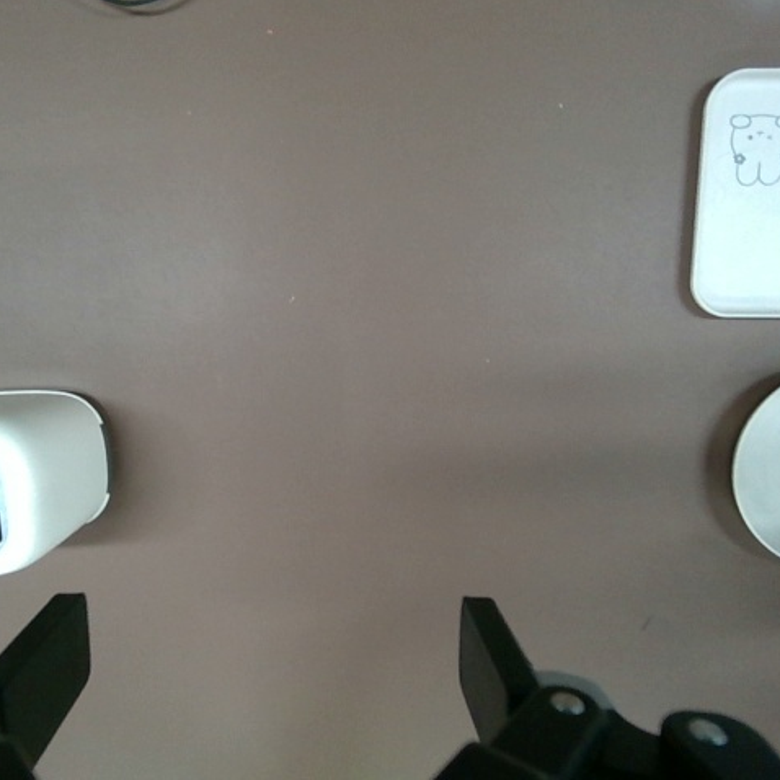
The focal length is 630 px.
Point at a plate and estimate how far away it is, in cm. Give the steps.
Location: (762, 193)
Endpoints: (761, 69), (761, 315)
Span in the image = 315 − 69 = 246 px
Real span ≈ 22.0 cm
Depth = focal length × real span / span in the image = 630 × 22.0 / 246 = 56.3 cm
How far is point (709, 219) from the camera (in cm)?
58.0
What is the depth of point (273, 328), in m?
0.61
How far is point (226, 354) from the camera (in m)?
0.61
